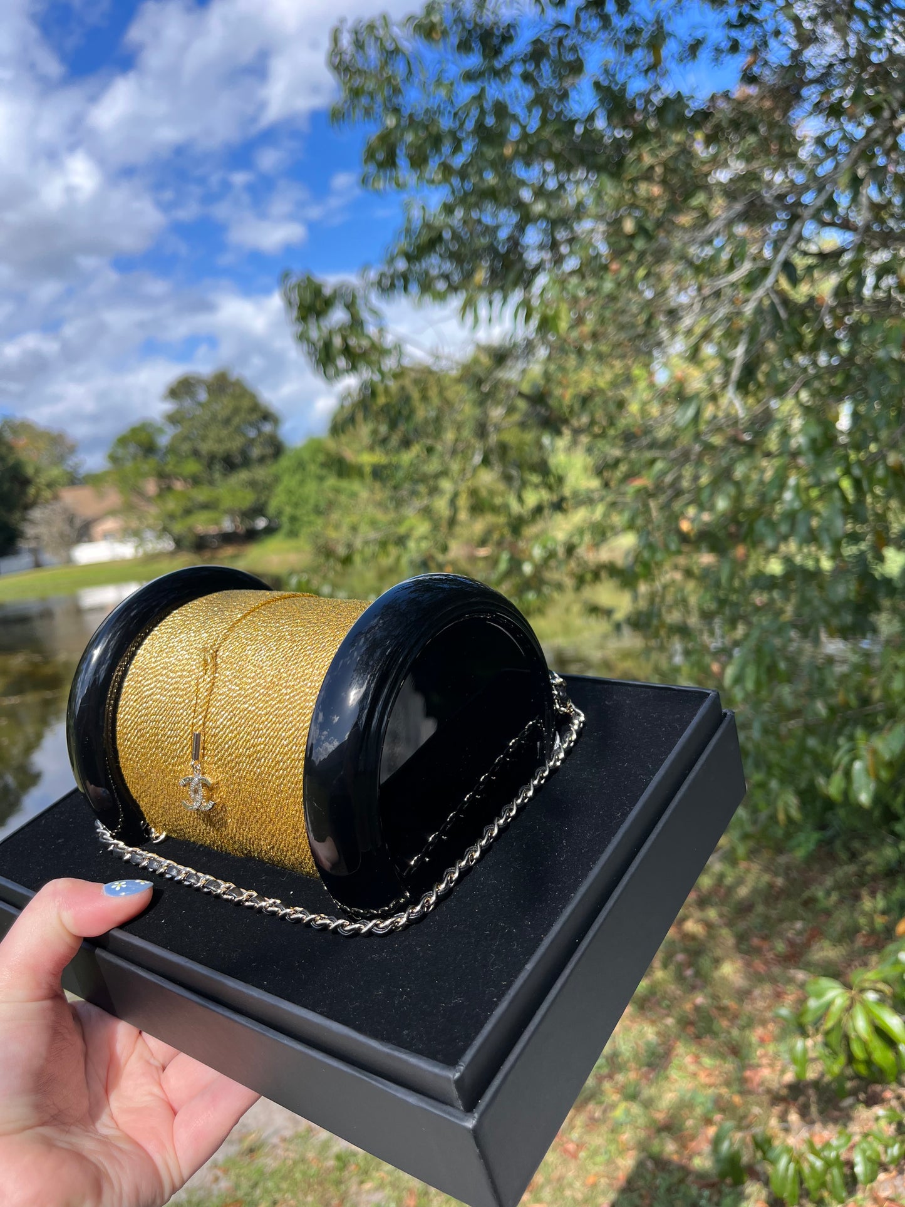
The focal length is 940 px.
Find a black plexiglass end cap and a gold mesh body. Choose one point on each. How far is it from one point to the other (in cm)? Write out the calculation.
Black plexiglass end cap: pixel (420, 736), depth ~ 30.2 cm
Gold mesh body: pixel (233, 716), depth ~ 32.4 cm
Offset across the image ~ 6.5 cm
Depth offset = 32.4 - 30.2 = 2.2 cm
Total distance = sqrt(offset across the image**2 + depth offset**2) = sqrt(6.5**2 + 2.2**2) = 6.9 cm
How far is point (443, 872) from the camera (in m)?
0.311
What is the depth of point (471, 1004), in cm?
25.9
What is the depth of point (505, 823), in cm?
32.9
